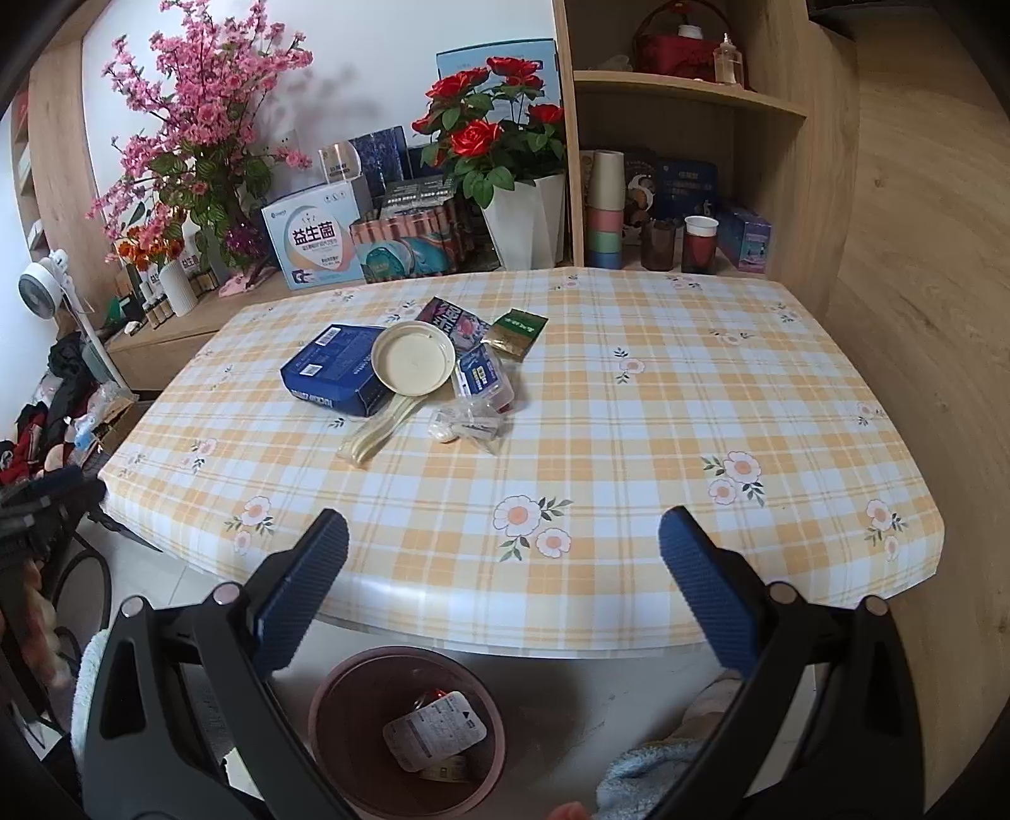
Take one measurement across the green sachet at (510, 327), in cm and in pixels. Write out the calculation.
Physical size ≈ 5.7 cm
Edge pixels: (496, 321), (535, 340)
Size in the image = sqrt((535 - 496)^2 + (340 - 321)^2) = 43 px
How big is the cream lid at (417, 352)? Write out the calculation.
Physical size ≈ 8.9 cm
Edge pixels: (385, 385), (440, 330)
Size in the image = sqrt((440 - 385)^2 + (385 - 330)^2) = 78 px
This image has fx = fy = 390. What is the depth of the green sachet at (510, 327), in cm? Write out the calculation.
Depth = focal length * physical size / size in the image = 390 * 5.7 / 43 = 51.7 cm
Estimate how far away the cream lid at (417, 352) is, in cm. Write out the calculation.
Depth = focal length * physical size / size in the image = 390 * 8.9 / 78 = 44.5 cm
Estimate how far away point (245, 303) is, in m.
0.893
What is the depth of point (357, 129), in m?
0.816
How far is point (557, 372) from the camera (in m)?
0.442
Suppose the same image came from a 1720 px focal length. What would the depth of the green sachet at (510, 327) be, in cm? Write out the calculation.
Depth = focal length * physical size / size in the image = 1720 * 5.7 / 43 = 228.0 cm
